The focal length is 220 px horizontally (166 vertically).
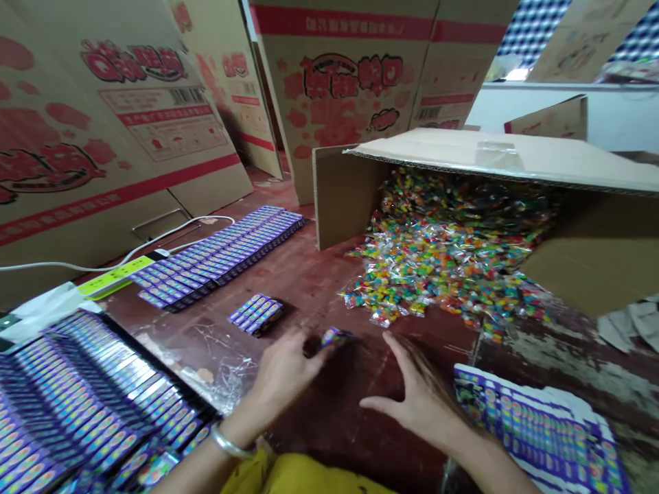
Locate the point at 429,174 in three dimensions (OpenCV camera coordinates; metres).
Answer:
(0.254, -0.247, 0.527)

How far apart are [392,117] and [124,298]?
40.00 inches

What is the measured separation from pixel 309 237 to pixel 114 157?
0.533m

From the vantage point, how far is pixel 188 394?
1.398 ft

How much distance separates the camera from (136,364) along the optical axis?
482 mm

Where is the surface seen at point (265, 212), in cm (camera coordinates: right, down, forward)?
(-21.1, -15.5, 73.8)

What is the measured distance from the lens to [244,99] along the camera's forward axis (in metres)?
0.850

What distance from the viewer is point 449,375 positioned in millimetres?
362

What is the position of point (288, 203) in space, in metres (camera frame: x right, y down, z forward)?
(-0.159, -0.231, 0.869)

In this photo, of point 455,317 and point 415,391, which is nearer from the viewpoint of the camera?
point 415,391

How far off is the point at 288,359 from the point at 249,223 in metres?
0.534

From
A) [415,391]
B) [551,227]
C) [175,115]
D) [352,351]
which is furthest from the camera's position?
[175,115]

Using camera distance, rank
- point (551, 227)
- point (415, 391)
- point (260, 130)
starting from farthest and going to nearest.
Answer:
point (260, 130)
point (551, 227)
point (415, 391)

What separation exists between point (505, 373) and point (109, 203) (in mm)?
992

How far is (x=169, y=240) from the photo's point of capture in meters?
0.719

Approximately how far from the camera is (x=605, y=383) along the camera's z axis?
0.336 meters

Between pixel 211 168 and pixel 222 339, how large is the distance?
695 mm

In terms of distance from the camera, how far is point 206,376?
39.5 cm

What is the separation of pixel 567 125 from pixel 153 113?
100.43 inches

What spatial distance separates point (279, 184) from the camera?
1.008 meters

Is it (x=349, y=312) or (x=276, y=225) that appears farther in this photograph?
(x=276, y=225)

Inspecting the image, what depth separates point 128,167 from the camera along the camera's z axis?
585mm
